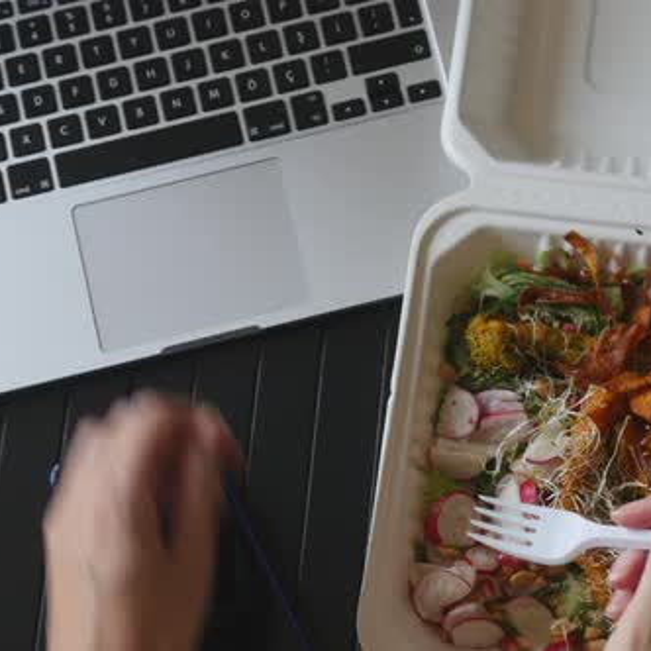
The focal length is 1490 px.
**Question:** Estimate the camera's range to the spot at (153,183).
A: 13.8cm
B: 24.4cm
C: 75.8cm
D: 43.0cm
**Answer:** C

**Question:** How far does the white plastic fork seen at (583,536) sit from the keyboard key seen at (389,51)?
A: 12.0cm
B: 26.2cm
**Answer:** B

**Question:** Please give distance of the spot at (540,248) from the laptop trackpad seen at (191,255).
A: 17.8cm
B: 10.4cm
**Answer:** A

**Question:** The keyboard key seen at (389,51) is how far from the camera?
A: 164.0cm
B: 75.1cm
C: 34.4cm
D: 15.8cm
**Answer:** B

